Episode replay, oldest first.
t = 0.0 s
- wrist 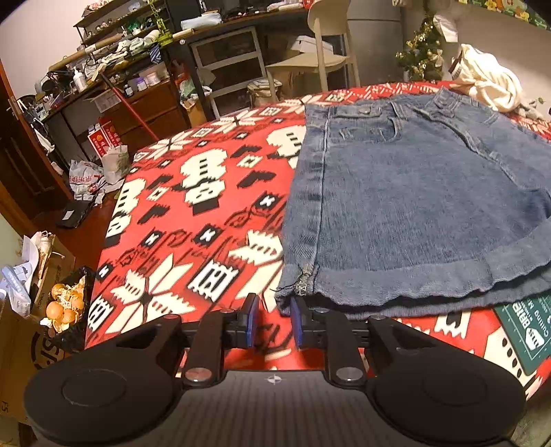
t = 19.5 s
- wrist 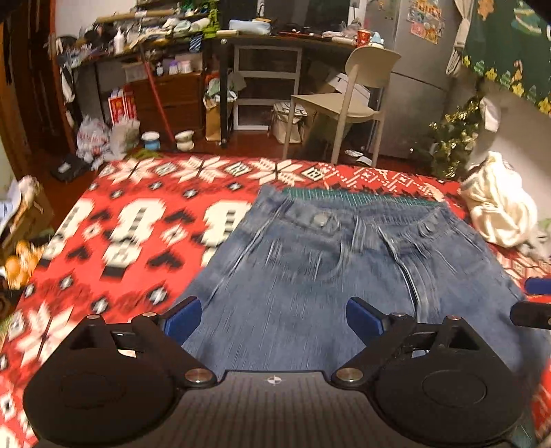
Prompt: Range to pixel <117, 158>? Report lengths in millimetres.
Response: 1416mm

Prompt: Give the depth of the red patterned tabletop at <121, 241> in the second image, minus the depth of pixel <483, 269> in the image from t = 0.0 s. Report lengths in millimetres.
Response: 133mm

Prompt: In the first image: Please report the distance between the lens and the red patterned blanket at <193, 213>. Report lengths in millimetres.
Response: 267mm

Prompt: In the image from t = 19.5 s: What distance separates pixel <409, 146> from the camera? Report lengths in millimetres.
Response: 1524mm

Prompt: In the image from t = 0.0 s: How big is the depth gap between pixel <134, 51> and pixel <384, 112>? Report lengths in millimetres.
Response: 743mm

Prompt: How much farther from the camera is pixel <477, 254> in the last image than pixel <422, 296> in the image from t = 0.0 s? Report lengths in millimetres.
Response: 151mm

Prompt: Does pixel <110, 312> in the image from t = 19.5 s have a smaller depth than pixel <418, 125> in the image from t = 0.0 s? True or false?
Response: true

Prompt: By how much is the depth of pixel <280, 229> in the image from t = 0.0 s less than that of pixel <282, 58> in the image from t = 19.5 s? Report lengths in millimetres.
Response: 1202mm

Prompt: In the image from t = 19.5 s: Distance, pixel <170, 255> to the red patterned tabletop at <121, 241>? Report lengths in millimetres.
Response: 78mm

